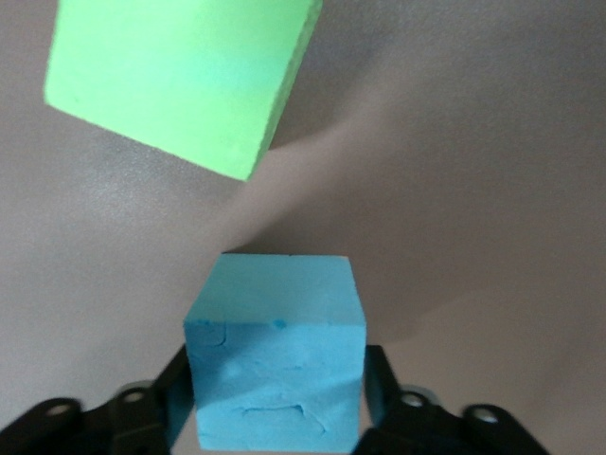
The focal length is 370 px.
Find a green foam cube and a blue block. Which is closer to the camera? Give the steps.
Green foam cube: pixel (190, 78), depth ≈ 9.4 cm
Blue block: pixel (275, 324), depth ≈ 12.0 cm
Depths: 9.4 < 12.0
Closer: green foam cube
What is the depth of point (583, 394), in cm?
20.1
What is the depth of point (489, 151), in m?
0.157
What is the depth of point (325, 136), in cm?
15.6
